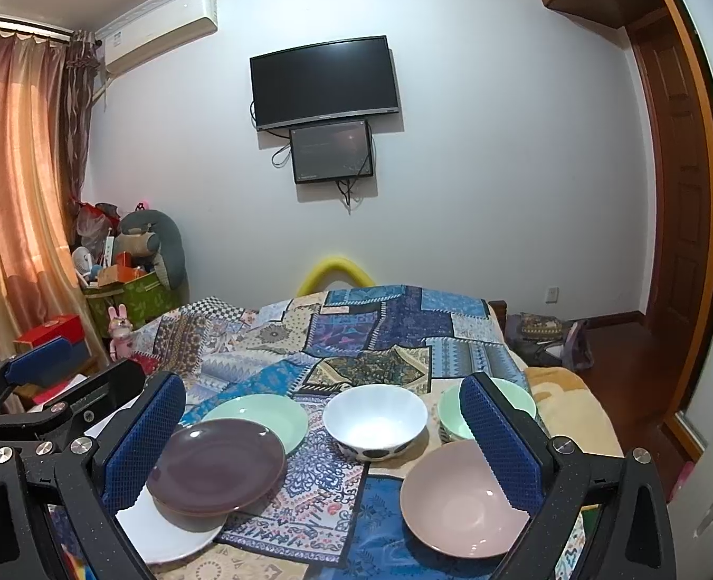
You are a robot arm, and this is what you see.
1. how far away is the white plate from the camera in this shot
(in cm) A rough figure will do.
25
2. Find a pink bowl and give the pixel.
column 462, row 505
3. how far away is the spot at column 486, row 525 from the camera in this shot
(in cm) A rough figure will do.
25
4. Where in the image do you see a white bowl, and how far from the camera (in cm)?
column 374, row 423, 45 centimetres
